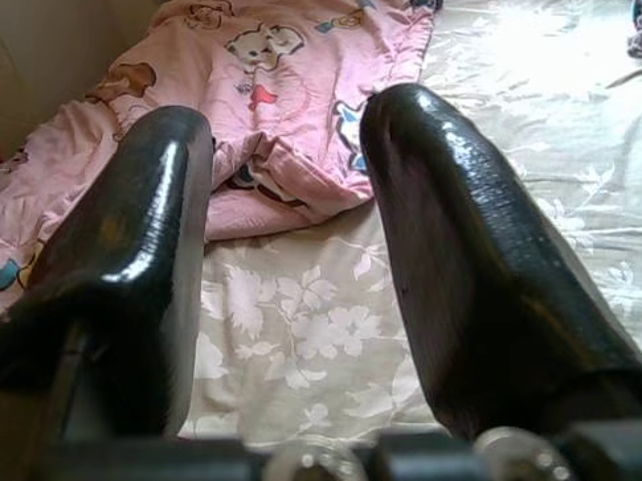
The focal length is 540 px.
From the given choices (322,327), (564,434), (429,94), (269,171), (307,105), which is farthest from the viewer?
(307,105)

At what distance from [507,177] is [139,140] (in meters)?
0.051

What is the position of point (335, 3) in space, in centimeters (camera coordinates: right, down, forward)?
(3.1, -53.5, 117.0)

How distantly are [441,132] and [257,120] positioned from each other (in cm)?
80.1

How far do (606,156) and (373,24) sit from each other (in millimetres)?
547

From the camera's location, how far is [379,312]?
574mm

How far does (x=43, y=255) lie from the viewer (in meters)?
0.070

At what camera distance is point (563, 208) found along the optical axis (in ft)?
2.167

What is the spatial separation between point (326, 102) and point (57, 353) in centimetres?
84.8

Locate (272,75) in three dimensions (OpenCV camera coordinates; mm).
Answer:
(-93, -306, 965)

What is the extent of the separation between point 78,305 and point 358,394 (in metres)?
0.467

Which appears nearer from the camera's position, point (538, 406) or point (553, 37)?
point (538, 406)

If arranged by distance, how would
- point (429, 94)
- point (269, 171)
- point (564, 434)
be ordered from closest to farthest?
point (564, 434) < point (429, 94) < point (269, 171)

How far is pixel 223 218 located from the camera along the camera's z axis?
66.6cm

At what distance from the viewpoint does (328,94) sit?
2.928 ft

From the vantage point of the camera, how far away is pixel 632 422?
0.219ft

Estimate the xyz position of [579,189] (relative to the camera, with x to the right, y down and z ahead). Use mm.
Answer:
(321, -64, 680)

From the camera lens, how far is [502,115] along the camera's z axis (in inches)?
32.22

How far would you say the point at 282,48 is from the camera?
1032 millimetres

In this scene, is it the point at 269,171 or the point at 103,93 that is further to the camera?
the point at 103,93

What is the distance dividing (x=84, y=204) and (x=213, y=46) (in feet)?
3.543

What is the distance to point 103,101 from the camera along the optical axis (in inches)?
37.76

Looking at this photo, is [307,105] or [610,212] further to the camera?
[307,105]
